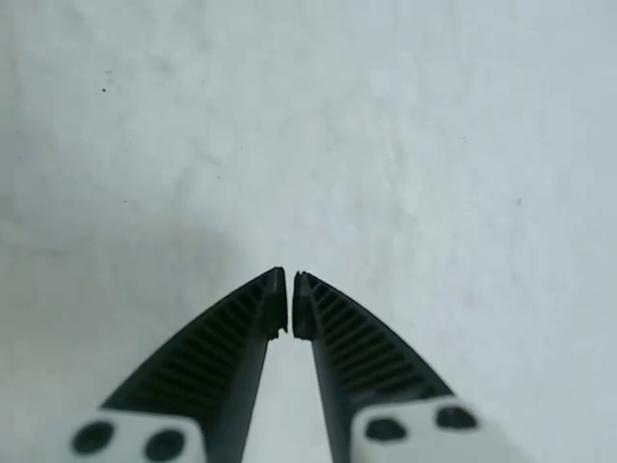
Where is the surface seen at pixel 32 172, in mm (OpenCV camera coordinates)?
(-97, -20, 147)

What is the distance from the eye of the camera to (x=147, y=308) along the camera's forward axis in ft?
0.491

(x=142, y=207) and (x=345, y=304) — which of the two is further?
(x=142, y=207)

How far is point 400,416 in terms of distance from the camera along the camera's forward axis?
7.8cm

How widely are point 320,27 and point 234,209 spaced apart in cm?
7.5

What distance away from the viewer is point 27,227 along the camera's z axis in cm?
14.6

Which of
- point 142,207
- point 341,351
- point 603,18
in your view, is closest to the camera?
point 341,351

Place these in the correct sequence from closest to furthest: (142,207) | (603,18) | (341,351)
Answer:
(341,351), (142,207), (603,18)

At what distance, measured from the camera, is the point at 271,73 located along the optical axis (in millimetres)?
160

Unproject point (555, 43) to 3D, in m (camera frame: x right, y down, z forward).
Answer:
(0.095, -0.075, 0.175)

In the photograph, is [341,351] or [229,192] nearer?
[341,351]

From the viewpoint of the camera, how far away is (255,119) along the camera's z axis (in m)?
0.158

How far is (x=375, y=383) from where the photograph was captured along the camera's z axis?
0.288 ft

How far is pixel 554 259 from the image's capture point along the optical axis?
0.557 feet

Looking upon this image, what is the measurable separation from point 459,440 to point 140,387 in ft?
0.198

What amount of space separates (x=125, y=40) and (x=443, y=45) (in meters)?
0.117

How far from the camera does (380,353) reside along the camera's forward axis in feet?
0.316

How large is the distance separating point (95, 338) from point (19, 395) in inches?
1.19

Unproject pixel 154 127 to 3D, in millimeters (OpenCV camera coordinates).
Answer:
(-58, -37, 153)

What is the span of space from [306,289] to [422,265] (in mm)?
59

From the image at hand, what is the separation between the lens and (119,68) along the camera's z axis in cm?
15.3

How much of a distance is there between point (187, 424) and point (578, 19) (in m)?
0.203

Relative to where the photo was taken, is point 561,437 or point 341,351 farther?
point 561,437
